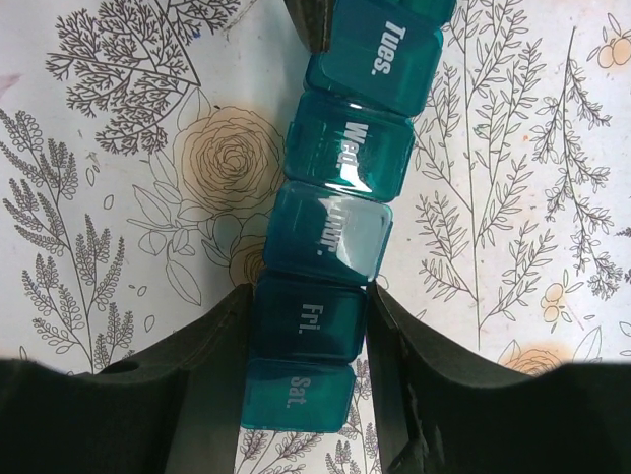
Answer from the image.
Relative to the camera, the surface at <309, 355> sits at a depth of 14 centimetres.
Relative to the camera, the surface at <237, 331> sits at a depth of 11 centimetres.
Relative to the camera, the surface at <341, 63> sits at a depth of 12 centimetres.
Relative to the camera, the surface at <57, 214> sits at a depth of 14 centimetres.
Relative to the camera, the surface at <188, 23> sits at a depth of 13 centimetres.
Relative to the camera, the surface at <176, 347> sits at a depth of 9 centimetres.
